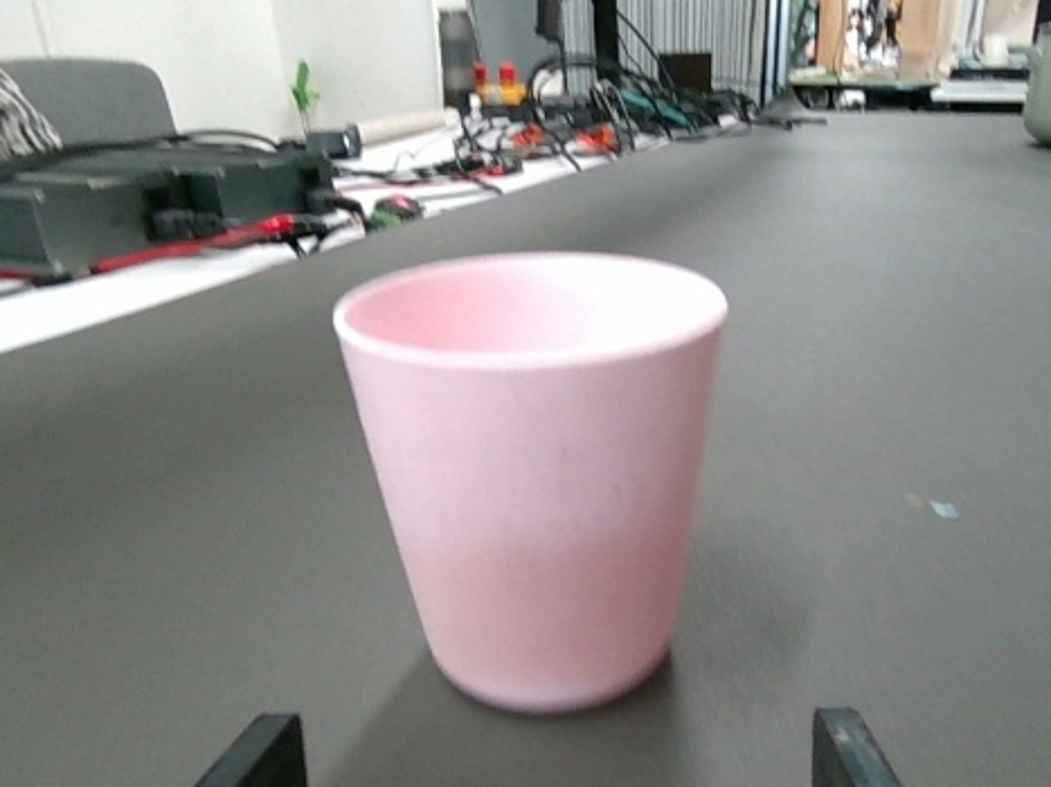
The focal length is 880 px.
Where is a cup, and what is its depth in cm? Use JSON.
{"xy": [539, 475], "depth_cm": 15.3}
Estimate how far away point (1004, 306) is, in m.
0.459
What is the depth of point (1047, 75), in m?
1.078
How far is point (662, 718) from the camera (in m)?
0.184
